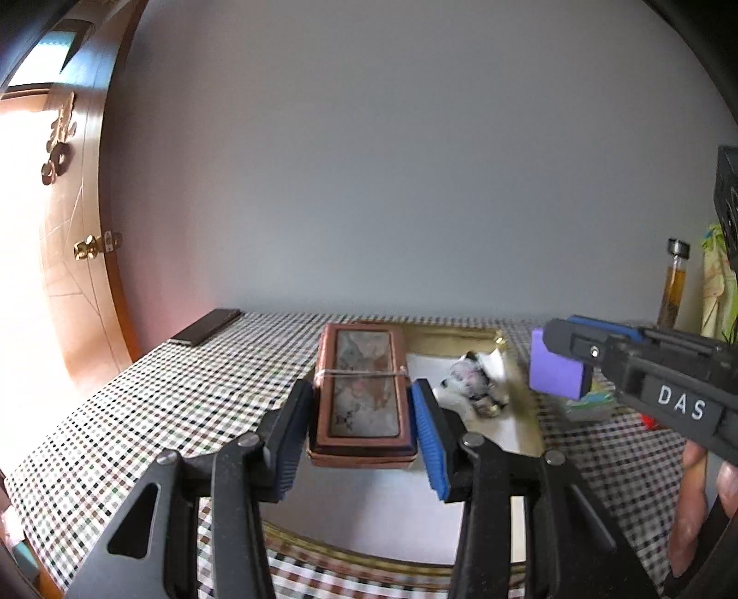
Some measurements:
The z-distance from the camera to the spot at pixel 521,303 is 470 millimeters.
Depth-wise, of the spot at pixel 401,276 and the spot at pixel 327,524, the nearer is the spot at pixel 327,524.
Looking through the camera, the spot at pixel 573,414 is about 203 millimeters away.
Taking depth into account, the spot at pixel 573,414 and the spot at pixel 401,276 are 367 millimeters apart.
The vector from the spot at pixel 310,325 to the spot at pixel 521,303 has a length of 391 millimeters.
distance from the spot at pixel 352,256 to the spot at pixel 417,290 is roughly 134 millimeters
